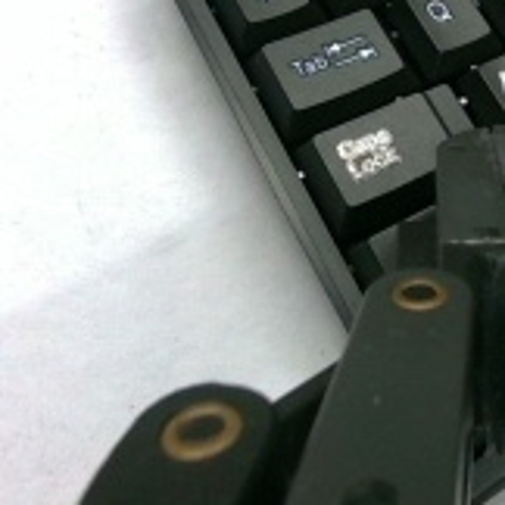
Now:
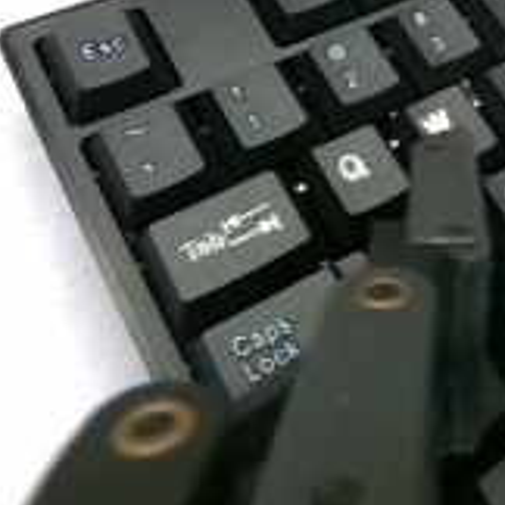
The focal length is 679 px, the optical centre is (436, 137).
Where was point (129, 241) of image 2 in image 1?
[241, 62]
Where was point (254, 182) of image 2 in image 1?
[353, 17]
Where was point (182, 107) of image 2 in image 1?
out of view
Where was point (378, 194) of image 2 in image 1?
[463, 35]
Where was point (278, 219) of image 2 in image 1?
[376, 50]
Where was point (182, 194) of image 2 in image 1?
[292, 23]
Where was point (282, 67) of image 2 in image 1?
out of view
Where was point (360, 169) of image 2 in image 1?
[446, 14]
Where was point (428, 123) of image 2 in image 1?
out of view
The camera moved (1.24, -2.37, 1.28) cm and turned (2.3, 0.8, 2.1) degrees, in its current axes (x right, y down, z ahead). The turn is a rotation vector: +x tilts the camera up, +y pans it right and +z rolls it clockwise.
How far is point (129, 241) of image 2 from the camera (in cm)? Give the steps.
Match in image 1: (241, 62)
Lens distortion: small
With the camera's turn undone = (241, 62) rotated by (-2.3, -0.8, -2.1) degrees = (229, 97)
Shift in y = 97 − 241 = -144 px
Pixels from centre = 97 − 137 = -40 px
Depth = (focal length × move down − pixels from centre × move ahead) / shift = (679 × (-2.37) − (-40) × 1.28) / (-144) = (-1609.23 − (-51.2)) / (-144) = -1558.03 / (-144) = 10.8 cm
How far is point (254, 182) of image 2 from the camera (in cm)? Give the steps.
Match in image 1: (353, 17)
Lens distortion: small
With the camera's turn undone = (353, 17) rotated by (-2.3, -0.8, -2.1) degrees = (340, 48)
Shift in y = 48 − 182 = -134 px
Pixels from centre = 48 − 137 = -89 px
Depth = (focal length × move down − pixels from centre × move ahead) / shift = (679 × (-2.37) − (-89) × 1.28) / (-134) = (-1609.23 − (-113.92)) / (-134) = -1495.31 / (-134) = 11.2 cm
